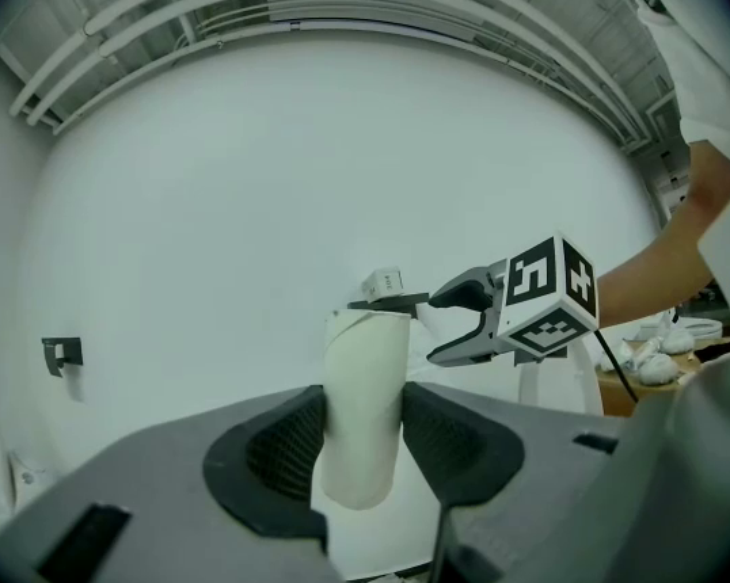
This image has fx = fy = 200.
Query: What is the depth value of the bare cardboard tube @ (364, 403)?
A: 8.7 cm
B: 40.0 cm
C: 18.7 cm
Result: A
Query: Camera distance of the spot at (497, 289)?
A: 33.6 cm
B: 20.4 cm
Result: B
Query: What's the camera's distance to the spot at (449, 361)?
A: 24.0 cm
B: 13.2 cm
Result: A
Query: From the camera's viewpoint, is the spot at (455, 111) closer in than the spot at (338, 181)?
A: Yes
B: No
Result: B
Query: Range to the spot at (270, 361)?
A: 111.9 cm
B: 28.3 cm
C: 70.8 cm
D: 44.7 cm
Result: D
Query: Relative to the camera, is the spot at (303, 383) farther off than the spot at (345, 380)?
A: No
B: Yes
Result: B
